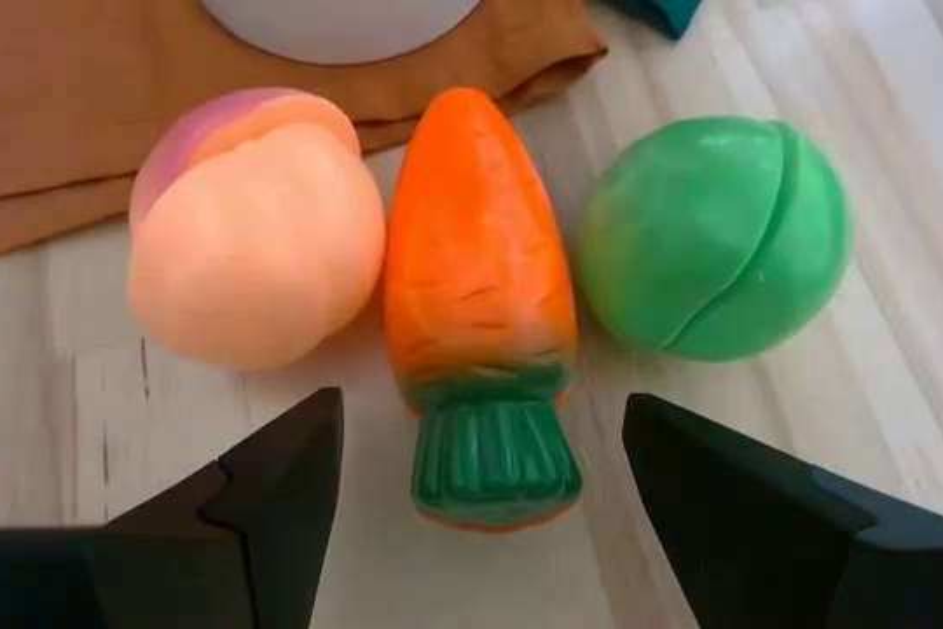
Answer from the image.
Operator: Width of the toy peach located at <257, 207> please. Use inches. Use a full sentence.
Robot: The width across the toy peach located at <257, 207> works out to 1.7 in.
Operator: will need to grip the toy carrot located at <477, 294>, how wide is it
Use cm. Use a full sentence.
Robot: The width across the toy carrot located at <477, 294> works out to 3.5 cm.
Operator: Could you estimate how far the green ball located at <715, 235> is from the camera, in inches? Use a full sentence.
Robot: The green ball located at <715, 235> is at a depth of 3.8 in.
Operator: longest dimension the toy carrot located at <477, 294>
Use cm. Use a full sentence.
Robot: Based on the photo, the length of the toy carrot located at <477, 294> is estimated at 9.2 cm.
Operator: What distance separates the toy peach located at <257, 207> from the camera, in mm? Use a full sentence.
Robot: The toy peach located at <257, 207> sits 95 mm from the camera.
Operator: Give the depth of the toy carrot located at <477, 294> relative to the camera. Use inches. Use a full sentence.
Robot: In camera coordinates, the toy carrot located at <477, 294> has a depth of 3.9 in.
